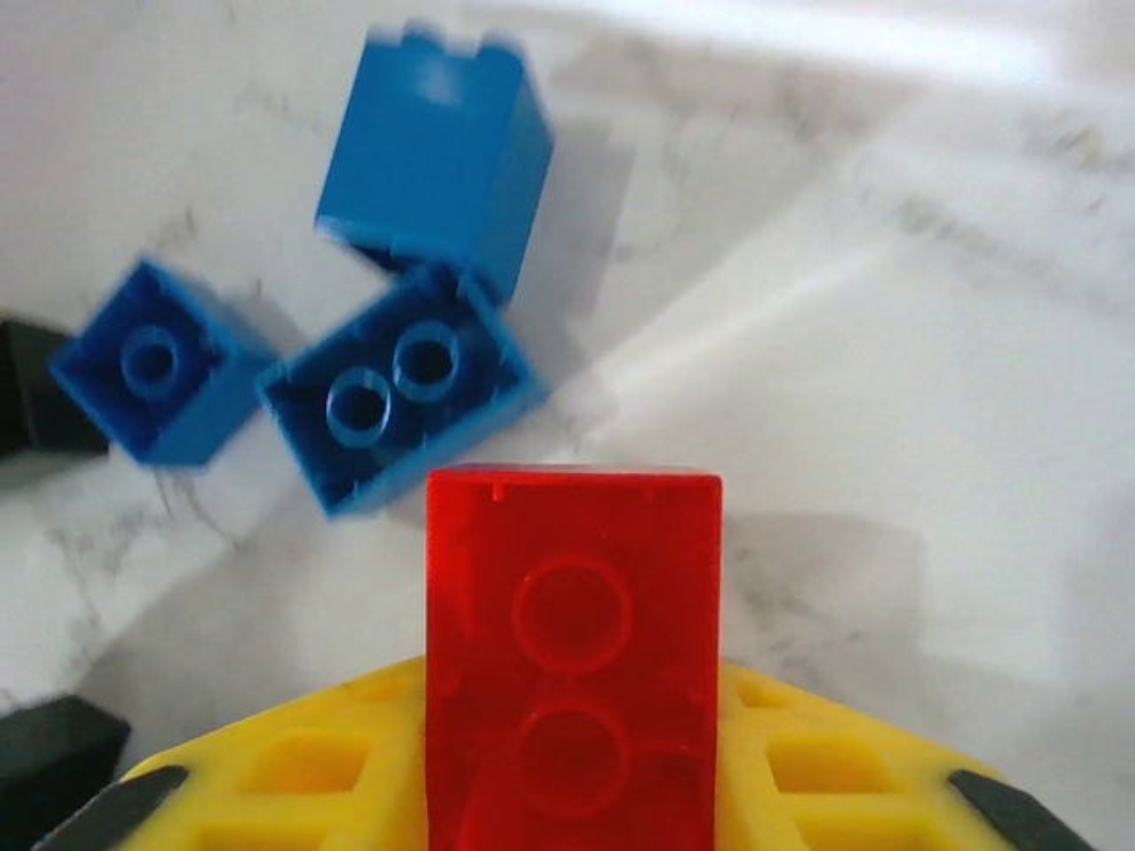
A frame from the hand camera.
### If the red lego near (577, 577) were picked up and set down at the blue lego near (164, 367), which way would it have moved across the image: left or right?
left

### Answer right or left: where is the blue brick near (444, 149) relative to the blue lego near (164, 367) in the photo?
right

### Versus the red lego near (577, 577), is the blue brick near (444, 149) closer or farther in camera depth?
farther

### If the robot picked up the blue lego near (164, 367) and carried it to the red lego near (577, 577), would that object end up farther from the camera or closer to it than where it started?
closer

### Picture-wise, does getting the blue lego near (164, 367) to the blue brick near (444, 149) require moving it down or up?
up

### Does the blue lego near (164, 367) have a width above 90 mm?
no

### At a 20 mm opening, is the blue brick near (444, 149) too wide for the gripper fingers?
yes

